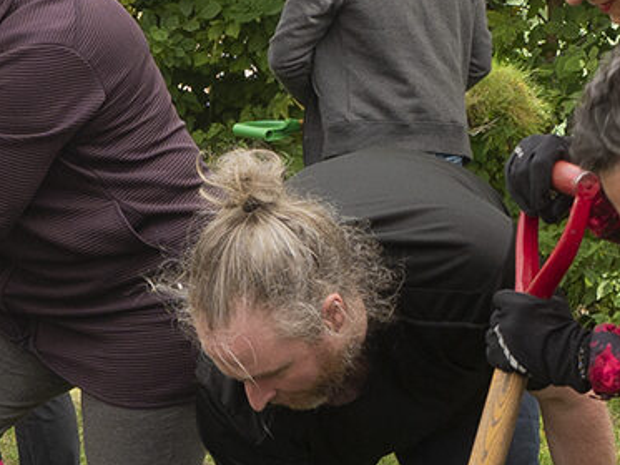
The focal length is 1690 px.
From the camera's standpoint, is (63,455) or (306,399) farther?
(63,455)

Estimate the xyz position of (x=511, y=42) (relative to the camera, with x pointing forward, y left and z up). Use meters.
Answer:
(6.54, -0.76, 0.72)

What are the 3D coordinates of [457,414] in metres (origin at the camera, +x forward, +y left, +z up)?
(2.87, -0.25, -0.31)

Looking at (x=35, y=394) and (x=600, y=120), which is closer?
(x=600, y=120)

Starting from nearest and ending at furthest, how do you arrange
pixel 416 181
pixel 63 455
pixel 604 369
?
pixel 604 369 → pixel 416 181 → pixel 63 455

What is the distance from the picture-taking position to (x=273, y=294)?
2.38 metres

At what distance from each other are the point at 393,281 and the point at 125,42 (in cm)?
79

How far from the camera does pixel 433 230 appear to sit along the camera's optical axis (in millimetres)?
2667

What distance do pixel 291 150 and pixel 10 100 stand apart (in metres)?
3.89

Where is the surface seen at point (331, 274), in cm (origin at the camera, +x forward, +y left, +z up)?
(244, -3, -6)

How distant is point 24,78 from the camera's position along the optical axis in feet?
9.73

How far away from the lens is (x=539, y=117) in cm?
632

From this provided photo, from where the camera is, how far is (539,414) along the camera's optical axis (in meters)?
3.09

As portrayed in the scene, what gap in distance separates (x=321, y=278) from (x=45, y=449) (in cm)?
235

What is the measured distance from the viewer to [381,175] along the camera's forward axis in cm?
279

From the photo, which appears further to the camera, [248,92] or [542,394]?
[248,92]

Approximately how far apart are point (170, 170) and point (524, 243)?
0.85 m

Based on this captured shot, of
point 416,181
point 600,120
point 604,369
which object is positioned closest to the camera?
point 600,120

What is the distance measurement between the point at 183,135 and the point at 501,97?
3.19 metres

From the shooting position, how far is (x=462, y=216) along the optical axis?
272 cm

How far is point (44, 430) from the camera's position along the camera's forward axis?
15.1ft

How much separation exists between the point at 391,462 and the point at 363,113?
4.15 feet

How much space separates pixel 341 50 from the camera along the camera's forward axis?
16.3 feet
